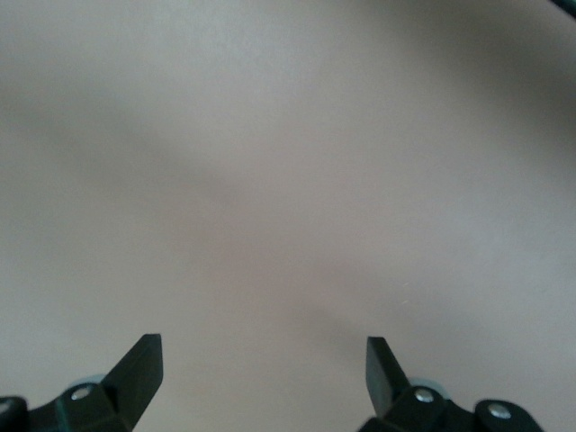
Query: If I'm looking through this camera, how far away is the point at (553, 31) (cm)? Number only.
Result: 37.2
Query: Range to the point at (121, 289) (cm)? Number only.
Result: 48.3
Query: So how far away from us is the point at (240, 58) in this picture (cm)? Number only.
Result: 41.4
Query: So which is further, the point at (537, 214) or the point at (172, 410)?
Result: point at (172, 410)
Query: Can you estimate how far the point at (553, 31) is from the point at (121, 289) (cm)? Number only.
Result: 60.9
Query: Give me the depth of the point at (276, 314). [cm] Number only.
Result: 46.3
